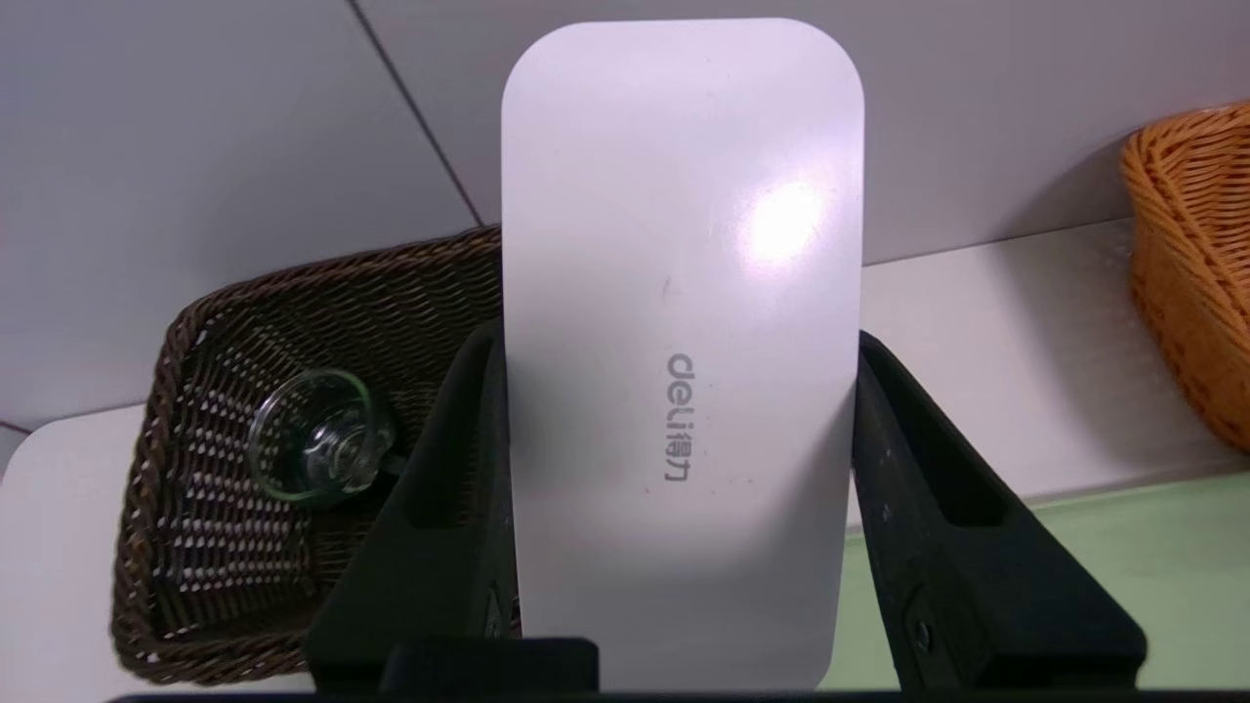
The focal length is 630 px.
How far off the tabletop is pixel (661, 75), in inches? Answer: 11.3
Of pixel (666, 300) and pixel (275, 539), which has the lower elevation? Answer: pixel (275, 539)
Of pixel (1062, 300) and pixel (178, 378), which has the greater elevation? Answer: pixel (178, 378)
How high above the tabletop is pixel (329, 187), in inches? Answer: 6.0
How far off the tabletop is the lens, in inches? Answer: 14.1
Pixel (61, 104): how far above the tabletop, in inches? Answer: 8.8
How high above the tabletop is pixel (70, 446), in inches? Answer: 0.0
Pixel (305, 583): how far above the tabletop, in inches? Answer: 0.7
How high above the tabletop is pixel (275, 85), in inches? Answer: 8.3
